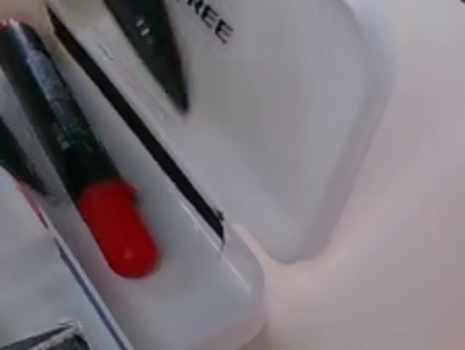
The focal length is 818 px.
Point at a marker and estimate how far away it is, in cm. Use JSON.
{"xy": [69, 149], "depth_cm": 27.2}
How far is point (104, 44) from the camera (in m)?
0.315
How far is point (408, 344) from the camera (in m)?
0.264
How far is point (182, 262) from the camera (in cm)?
27.0
